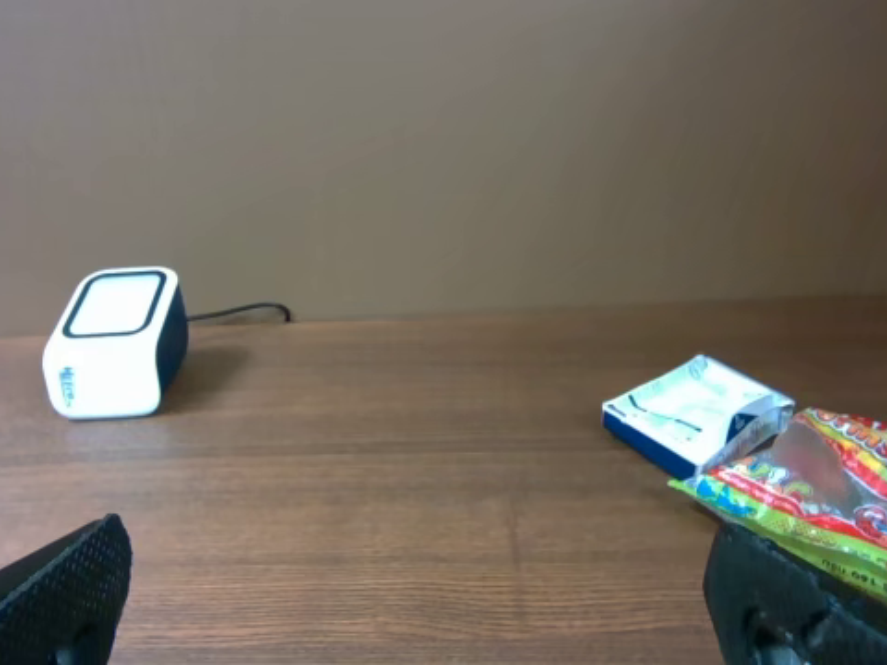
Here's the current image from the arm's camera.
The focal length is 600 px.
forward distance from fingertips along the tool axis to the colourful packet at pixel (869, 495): 0.204 metres
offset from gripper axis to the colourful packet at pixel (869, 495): 0.261 metres right and 0.159 metres down
